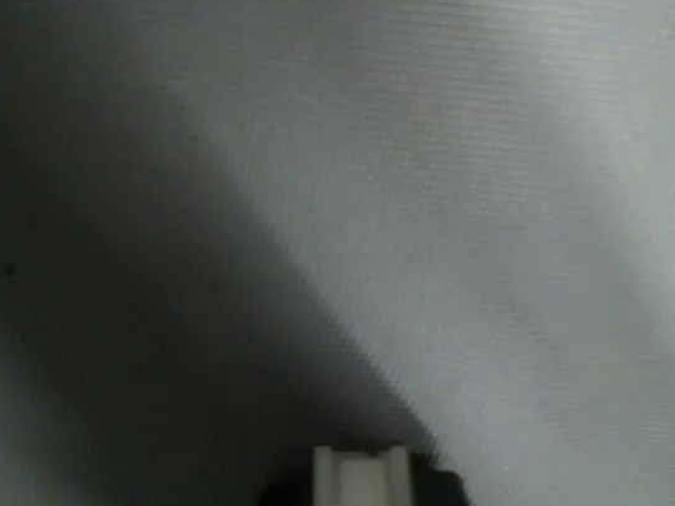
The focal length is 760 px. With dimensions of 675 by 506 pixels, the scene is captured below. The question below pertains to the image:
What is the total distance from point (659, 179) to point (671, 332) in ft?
0.071

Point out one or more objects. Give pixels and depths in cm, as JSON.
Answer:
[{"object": "white terminal", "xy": [360, 492], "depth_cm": 9.4}]

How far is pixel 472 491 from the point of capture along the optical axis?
4.17 inches

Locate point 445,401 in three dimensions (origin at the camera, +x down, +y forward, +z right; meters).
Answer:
(0.019, 0.099, 0.014)

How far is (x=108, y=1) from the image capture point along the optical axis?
7.3cm

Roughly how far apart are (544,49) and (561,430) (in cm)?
5.1

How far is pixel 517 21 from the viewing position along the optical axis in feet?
0.258

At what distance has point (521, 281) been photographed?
3.64 inches

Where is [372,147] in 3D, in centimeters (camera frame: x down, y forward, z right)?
(-1.2, 8.3, 0.4)

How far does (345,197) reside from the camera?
85 mm

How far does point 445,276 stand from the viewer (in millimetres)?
91

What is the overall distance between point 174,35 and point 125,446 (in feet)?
0.168

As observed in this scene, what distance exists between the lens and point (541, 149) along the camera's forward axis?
0.085 m

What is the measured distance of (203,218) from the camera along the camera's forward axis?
84 millimetres

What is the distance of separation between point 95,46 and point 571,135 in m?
0.051
